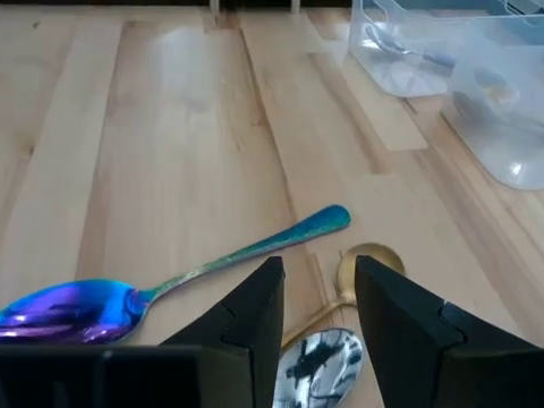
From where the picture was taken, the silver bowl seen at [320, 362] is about 18.1 cm away.
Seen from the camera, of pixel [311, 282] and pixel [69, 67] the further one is pixel [69, 67].
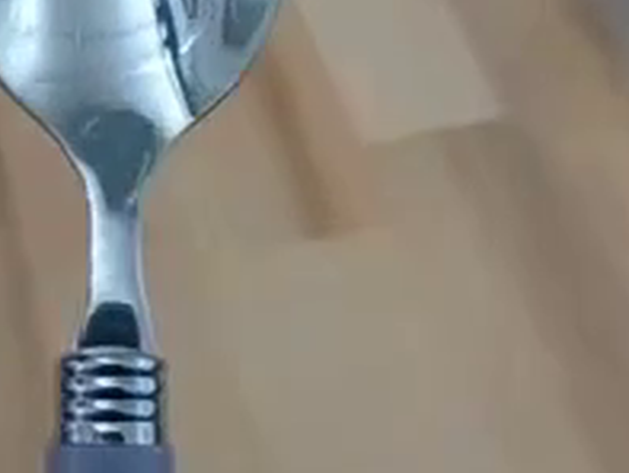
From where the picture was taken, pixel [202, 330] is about 25.4 cm away.
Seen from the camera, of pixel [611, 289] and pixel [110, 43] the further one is pixel [611, 289].
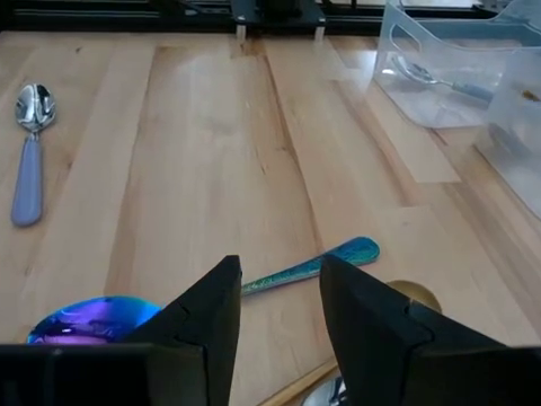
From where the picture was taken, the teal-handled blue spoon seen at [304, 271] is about 23.2 cm away.
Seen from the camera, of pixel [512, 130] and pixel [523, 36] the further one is pixel [523, 36].
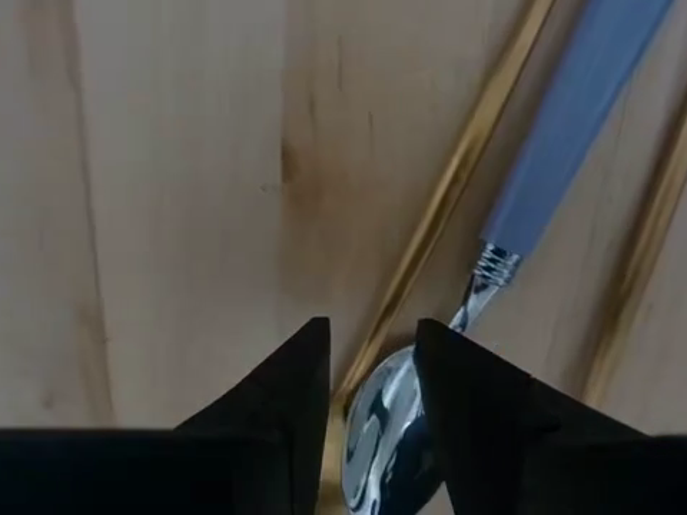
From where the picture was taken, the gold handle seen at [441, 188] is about 11.3 cm away.
